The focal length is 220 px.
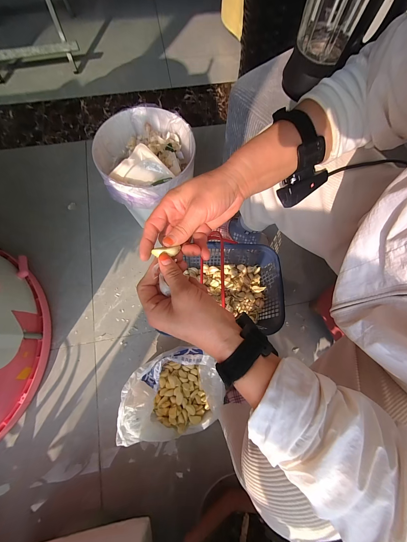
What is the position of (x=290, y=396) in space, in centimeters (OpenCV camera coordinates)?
(7.8, 11.2, 18.6)

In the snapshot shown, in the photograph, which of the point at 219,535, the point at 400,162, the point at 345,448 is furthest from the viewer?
the point at 219,535

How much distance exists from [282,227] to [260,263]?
0.612ft

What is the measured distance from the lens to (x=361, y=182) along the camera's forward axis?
1.101ft

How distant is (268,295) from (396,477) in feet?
1.53

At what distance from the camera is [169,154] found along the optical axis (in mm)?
551

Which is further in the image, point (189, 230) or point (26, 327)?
point (26, 327)

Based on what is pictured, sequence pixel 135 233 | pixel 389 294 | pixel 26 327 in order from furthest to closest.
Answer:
pixel 135 233 > pixel 26 327 > pixel 389 294

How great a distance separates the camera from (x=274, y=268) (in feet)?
1.93

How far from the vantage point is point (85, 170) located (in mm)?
798

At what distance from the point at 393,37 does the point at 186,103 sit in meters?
0.89

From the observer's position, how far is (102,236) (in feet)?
2.45

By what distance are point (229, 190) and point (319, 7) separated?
507mm

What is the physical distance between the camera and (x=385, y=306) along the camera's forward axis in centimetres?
21.5

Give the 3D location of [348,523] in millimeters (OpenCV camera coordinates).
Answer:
(117, 203, 162)

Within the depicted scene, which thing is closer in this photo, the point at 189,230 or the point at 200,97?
the point at 189,230

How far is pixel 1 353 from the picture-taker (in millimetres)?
503

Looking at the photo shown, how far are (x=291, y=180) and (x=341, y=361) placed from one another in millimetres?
291

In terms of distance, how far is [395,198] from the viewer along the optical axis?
17.3cm

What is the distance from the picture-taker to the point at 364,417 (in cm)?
18.5

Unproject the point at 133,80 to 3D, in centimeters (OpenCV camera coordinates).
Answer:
(-31.6, -87.2, 103.6)

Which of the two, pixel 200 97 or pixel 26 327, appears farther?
pixel 200 97

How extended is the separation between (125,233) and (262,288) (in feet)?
1.65
